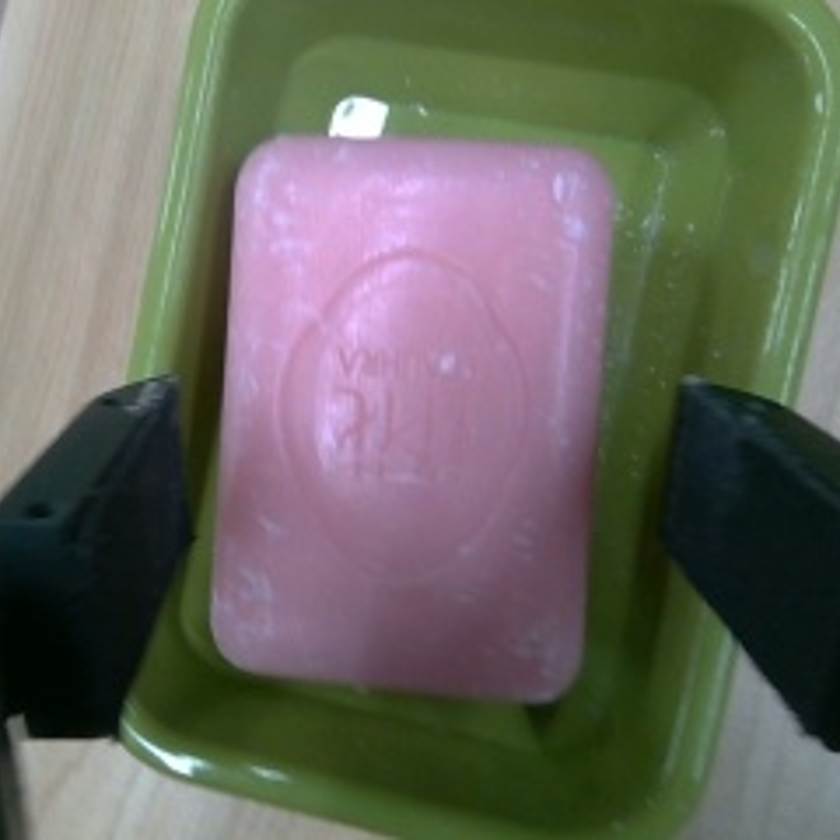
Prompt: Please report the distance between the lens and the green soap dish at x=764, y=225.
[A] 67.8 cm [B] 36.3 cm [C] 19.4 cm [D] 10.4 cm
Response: D

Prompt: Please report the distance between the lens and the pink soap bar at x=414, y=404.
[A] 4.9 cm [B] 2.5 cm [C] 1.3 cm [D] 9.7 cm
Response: D

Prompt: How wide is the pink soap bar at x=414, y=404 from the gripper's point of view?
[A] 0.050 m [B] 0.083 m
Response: A

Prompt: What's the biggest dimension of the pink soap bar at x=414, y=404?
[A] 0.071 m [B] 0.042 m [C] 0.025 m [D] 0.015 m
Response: A

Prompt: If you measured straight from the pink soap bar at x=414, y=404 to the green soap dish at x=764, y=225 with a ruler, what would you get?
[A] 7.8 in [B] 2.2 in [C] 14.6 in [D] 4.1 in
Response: B

